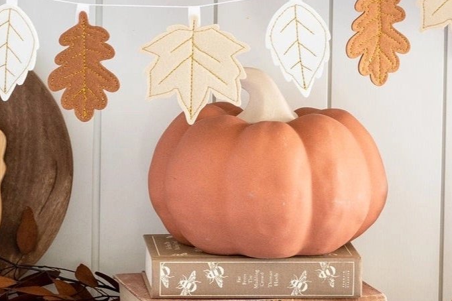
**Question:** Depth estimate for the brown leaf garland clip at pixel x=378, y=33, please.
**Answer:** It's roughly 123.3 cm from the lens.

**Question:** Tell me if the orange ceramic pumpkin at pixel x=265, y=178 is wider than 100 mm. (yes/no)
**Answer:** yes

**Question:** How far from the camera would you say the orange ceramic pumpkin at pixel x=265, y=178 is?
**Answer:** 126.5 cm from the camera.

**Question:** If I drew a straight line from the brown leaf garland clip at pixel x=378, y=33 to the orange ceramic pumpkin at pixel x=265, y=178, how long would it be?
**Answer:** My estimate is 15.1 cm.

